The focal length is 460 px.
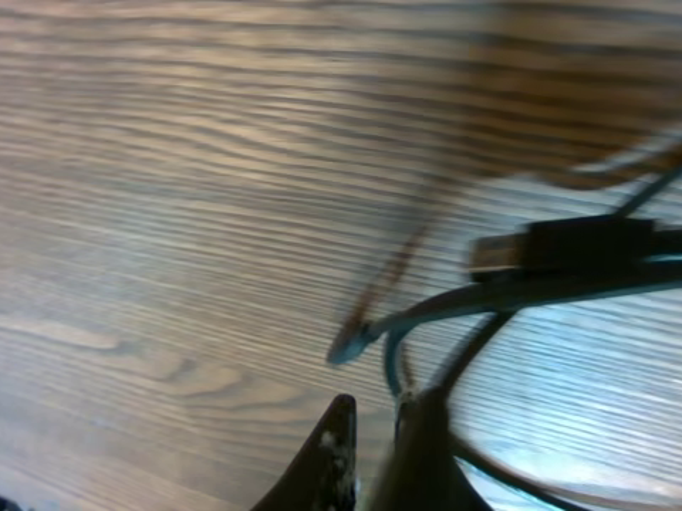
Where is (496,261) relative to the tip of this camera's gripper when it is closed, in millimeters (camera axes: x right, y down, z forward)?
(38, -32, 34)

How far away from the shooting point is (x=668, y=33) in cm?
8.8

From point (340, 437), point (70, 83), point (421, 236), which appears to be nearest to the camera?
point (340, 437)

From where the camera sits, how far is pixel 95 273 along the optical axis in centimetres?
21.7

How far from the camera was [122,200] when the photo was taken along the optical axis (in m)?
0.183

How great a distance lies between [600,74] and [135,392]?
0.864ft

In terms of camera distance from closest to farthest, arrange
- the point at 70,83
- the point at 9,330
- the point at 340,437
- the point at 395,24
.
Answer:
the point at 340,437 → the point at 395,24 → the point at 70,83 → the point at 9,330

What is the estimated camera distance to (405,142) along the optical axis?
123mm

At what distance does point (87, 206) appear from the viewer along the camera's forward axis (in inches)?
7.63

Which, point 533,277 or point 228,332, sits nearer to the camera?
point 533,277

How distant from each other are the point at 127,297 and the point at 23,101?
0.087 meters

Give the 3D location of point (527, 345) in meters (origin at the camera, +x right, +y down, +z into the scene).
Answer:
(0.059, 0.028, 0.140)

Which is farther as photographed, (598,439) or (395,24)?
(598,439)

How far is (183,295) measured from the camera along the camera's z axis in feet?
0.653

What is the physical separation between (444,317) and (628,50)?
88 millimetres

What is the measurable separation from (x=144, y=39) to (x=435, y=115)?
90 millimetres

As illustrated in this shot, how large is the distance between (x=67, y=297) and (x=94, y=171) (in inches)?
3.48

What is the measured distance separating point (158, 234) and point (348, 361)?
0.088 m

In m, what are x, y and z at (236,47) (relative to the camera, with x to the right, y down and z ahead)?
(-0.028, -0.057, 0.130)

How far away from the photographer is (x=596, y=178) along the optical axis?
0.107 meters

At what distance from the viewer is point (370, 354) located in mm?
171

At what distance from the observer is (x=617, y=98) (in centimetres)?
9.7

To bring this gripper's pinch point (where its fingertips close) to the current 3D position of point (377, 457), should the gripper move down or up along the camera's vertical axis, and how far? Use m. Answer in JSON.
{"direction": "down", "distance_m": 0.055}

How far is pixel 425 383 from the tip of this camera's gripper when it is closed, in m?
0.077

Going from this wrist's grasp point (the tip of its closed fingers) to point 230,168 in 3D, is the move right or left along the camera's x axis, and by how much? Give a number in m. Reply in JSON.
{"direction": "left", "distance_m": 0.042}

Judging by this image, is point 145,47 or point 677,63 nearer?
point 677,63

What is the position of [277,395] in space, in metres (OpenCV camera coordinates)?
(-0.028, 0.063, 0.209)
